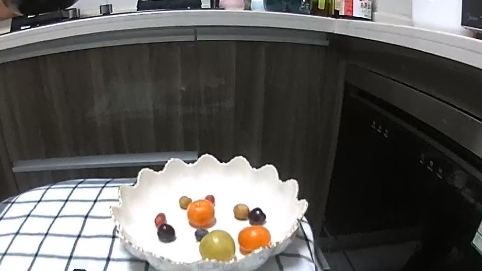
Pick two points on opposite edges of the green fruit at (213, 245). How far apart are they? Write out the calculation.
Physical span ≈ 4.6 cm
Opposite edges: (199, 245), (234, 245)
Span in the image = 234 − 199 = 35 px
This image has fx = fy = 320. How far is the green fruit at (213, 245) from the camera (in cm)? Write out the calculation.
Depth = focal length × physical span / span in the image = 320 × 4.6 / 35 = 42.1 cm
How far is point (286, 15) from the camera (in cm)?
71.6
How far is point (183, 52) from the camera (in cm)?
77.5
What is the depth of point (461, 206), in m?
0.393
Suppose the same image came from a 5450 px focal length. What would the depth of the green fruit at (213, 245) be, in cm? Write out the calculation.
Depth = focal length × physical span / span in the image = 5450 × 4.6 / 35 = 716.3 cm
